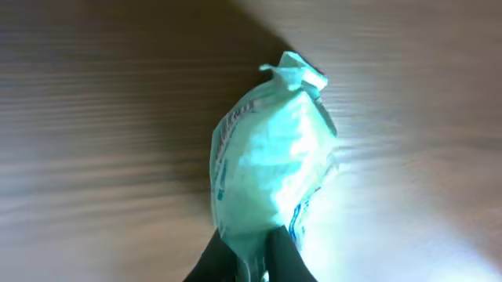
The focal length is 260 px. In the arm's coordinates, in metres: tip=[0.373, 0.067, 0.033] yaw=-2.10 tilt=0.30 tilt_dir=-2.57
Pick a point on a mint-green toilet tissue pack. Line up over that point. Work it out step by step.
Mint-green toilet tissue pack: at (272, 163)
Where the gripper would land: (227, 168)
Gap right in the picture ≈ 0.008 m
Gap up in the picture ≈ 0.031 m
Picture right, in the arm's axes = (cos(yaw), sin(yaw)) = (cos(-2.10), sin(-2.10)) = (-0.505, -0.863)
Picture up, in the arm's axes = (-sin(yaw), cos(yaw)) = (0.863, -0.505)
Move = gap right × picture right + gap up × picture up = 0.008 × (-0.505, -0.863) + 0.031 × (0.863, -0.505) = (0.023, -0.023) m
Target = tip + move = (0.373, 0.067) + (0.023, -0.023) = (0.396, 0.044) m
Distance to move = √(0.023² + (-0.023)²) = 0.033 m
Lined up already (within 0.02 m)? 0.033 ≥ 0.02, so no
